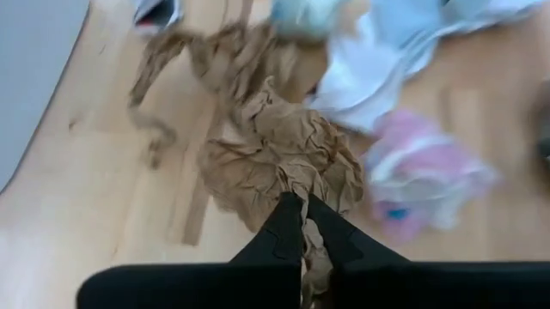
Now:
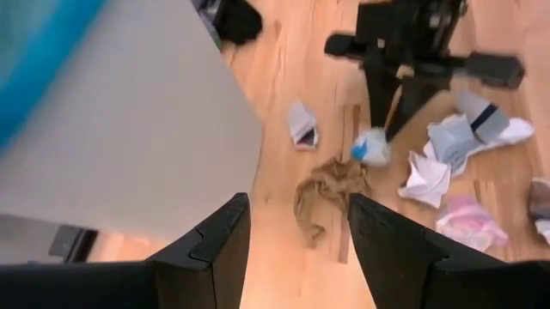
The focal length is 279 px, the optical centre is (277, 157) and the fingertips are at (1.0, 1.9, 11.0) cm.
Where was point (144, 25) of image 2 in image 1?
out of view
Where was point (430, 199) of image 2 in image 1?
[362, 120]
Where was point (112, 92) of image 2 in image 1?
out of view
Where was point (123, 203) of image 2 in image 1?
out of view
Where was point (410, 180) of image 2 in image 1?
[327, 82]
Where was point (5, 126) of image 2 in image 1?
out of view
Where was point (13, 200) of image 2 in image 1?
out of view
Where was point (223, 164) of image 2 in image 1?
out of view
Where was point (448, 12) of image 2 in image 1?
out of view
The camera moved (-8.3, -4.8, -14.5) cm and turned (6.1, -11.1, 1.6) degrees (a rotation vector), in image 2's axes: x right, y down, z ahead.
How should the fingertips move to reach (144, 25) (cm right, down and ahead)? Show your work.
Same point in image 1: out of view, so can't triangulate
Depth ≈ 18.2 cm
Right of the camera = (x − centre x) × depth ÷ focal length = (144 − 277) × 18.2 ÷ 279 = -8.7 cm
Down from the camera = (y − centre y) × depth ÷ focal length = (25 − 157) × 18.2 ÷ 279 = -8.6 cm
From the fingertips = (right, down, depth) − fingertips = (-8.7, -8.6, 18.2) − (1.0, 1.9, 11.0) = (-9.7, -10.5, 7.2) cm
Is that point where the fingertips would close? no
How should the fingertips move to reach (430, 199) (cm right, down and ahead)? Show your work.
Same point in image 1: (362, 120)
Lens distortion: small
Without the rotation = (362, 120) rotated by (-6.1, 11.1, -1.6) degrees = (424, 145)
Parallax in y = 145 − 199 = -54 px
Pixels from centre = 145 − 157 = -12 px
Depth = (focal length × move down − pixels from centre × move ahead) ÷ parallax = (279 × (-4.8) − (-12) × (-14.5)) ÷ (-54) = (-1339.2 − 174) ÷ (-54) = -1513.2 ÷ (-54) = 28.0 cm
Right of the camera ≈ 15.5 cm
Down from the camera ≈ 4.3 cm
From the fingertips = (right, down, depth) − fingertips = (15.5, 4.3, 28.0) − (1.0, 1.9, 11.0) = (14.5, 2.4, 17.0) cm
Is that point where the fingertips would close? no
